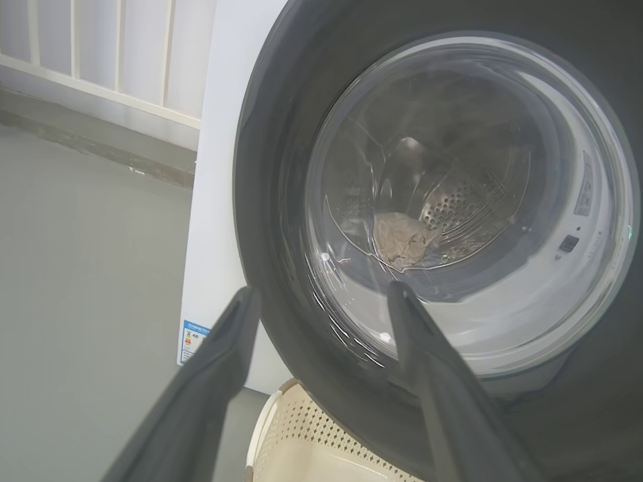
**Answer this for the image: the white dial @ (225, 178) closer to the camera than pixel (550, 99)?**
I don't see the white dial anywhere in the frame.

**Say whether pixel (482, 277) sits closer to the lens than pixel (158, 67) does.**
yes

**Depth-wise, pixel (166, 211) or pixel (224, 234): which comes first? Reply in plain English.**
Looking at pixel (166, 211) and pixel (224, 234), the camera sits closer to pixel (224, 234).

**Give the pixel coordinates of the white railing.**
(72, 59)

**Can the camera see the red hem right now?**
no

